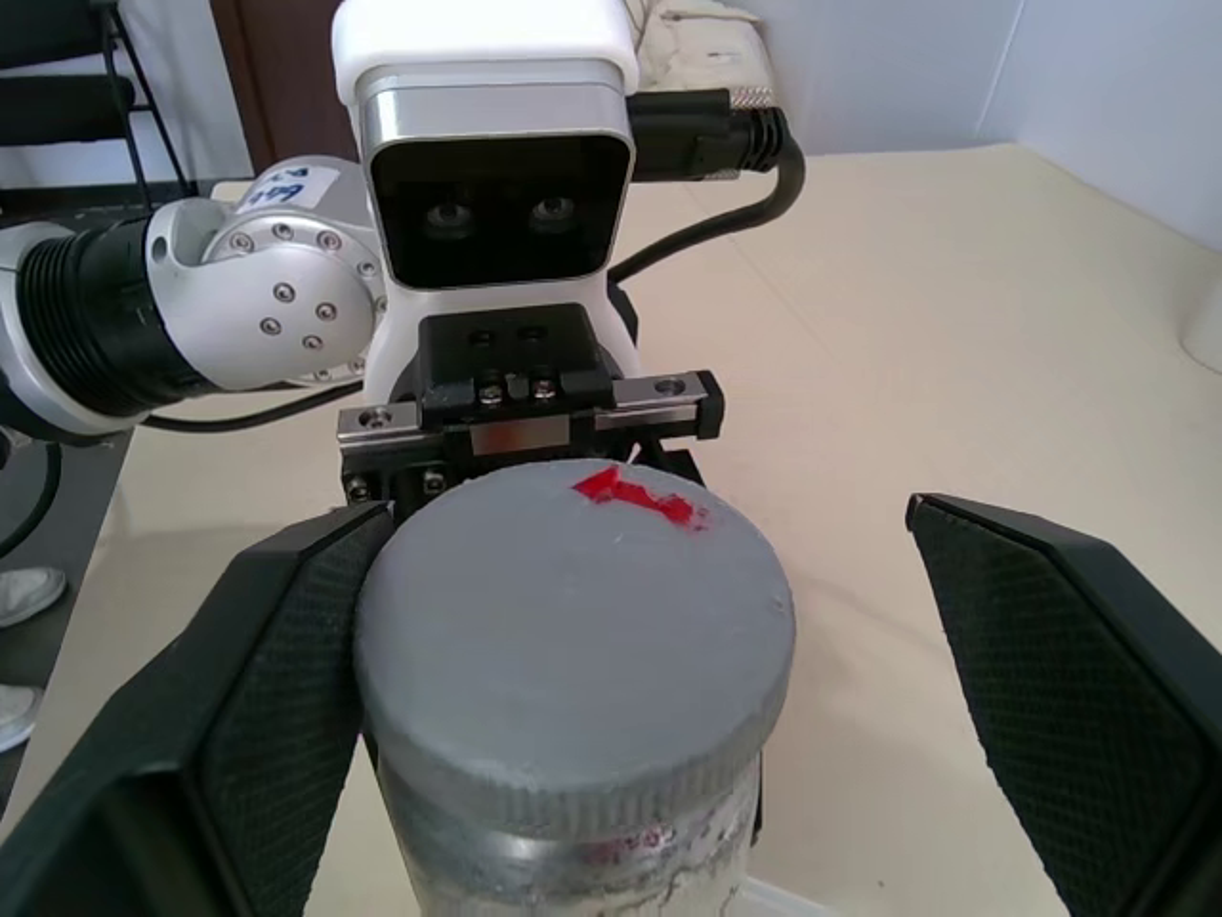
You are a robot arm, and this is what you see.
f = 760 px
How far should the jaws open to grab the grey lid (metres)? 0.043 m
